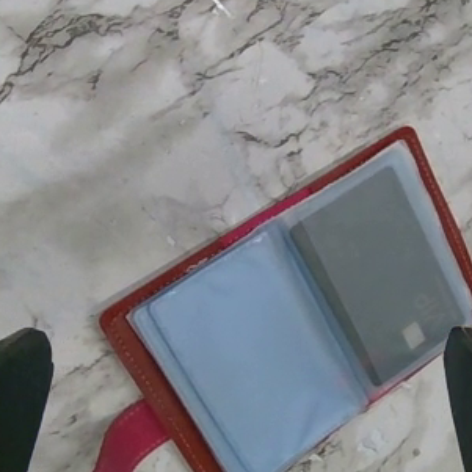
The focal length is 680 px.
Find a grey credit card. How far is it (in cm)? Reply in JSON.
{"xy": [363, 245], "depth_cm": 29.1}
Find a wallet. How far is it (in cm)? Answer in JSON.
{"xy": [303, 312], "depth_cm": 28.6}
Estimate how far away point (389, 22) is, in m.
0.295
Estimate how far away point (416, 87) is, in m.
0.304
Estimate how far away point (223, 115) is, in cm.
27.2
